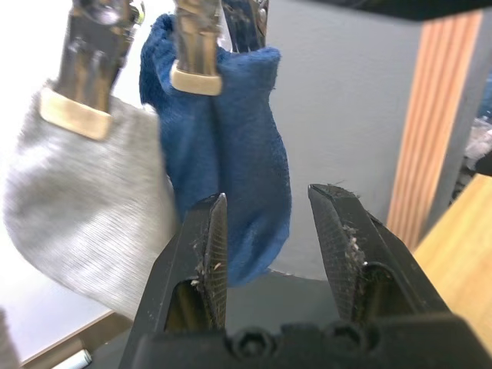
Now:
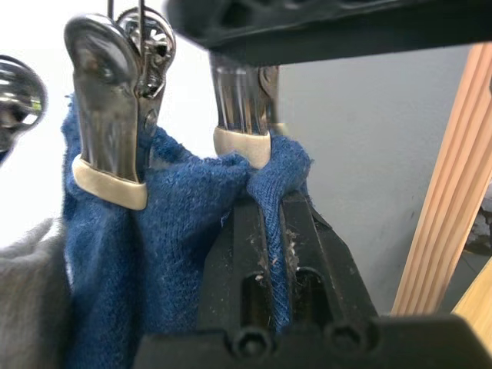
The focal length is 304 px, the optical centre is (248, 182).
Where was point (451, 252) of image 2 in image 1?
[427, 187]
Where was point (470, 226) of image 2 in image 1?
[440, 162]
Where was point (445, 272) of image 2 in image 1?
[423, 206]
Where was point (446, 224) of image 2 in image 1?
[420, 163]
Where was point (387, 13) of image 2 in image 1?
out of view
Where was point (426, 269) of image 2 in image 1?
[407, 206]
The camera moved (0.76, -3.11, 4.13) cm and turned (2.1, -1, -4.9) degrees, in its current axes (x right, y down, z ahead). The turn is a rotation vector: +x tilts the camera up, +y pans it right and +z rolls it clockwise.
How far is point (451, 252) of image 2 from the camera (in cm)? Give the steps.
Match in image 1: (427, 187)
Lens distortion: small
With the camera's turn undone = (427, 187) rotated by (-2.1, 1, 4.9) degrees = (433, 214)
Shift in y = 214 - 252 = -38 px
Pixels from centre = 214 - 182 = 32 px
Depth = (focal length * move down - pixels from centre * move ahead) / shift = (304 * (-3.11) - 32 * 4.13) / (-38) = (-945.44 - 132.16) / (-38) = -1077.6 / (-38) = 28.4 cm
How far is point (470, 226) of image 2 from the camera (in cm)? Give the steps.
Match in image 1: (440, 162)
Lens distortion: small
With the camera's turn undone = (440, 162) rotated by (-2.1, 1, 4.9) degrees = (448, 190)
Shift in y = 190 - 226 = -36 px
Pixels from centre = 190 - 182 = 8 px
Depth = (focal length * move down - pixels from centre * move ahead) / shift = (304 * (-3.11) - 8 * 4.13) / (-36) = (-945.44 - 33.04) / (-36) = -978.48 / (-36) = 27.2 cm
